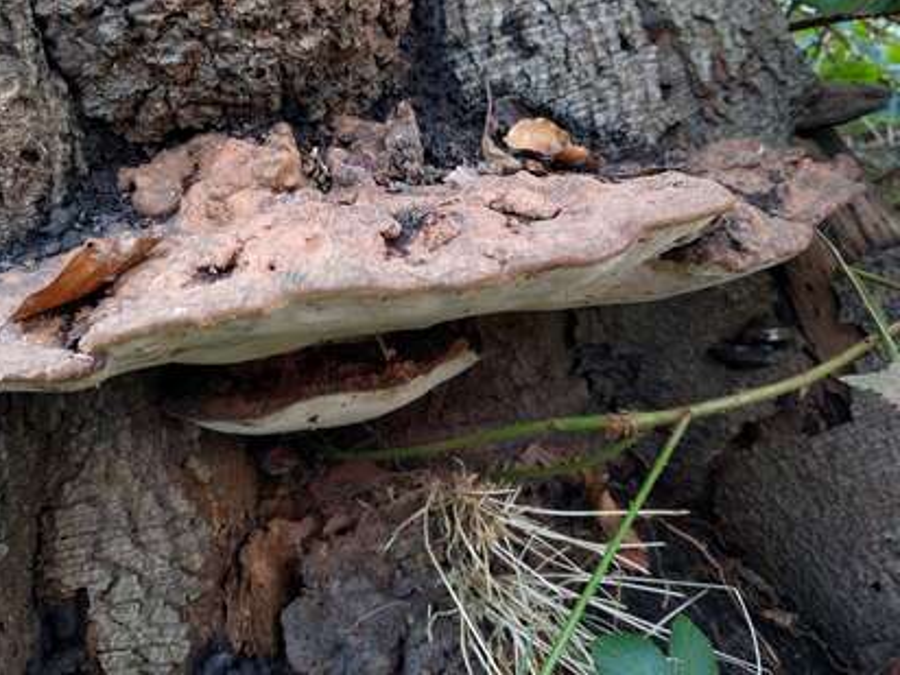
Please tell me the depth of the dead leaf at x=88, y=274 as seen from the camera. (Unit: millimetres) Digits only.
542
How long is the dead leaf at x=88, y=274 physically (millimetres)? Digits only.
69
